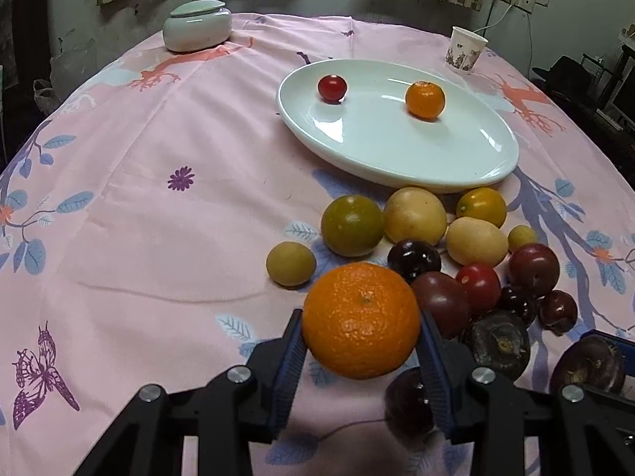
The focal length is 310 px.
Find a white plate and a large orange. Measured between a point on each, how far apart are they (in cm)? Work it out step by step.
White plate: at (366, 135), depth ≈ 29.2 cm
Large orange: at (361, 325), depth ≈ 9.9 cm
Offset in the image plane ≈ 12.9 cm
Depth offset = 29.2 - 9.9 = 19.3 cm
Straight-line distance = √(offset in the image plane² + depth offset²) = √(12.9² + 19.3²) = 23.2 cm
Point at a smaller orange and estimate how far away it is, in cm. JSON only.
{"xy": [425, 100], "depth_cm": 31.5}
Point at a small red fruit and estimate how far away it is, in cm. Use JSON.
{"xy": [333, 87], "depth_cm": 30.8}
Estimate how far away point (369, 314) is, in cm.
10.2
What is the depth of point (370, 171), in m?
0.22
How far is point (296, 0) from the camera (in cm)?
91.1
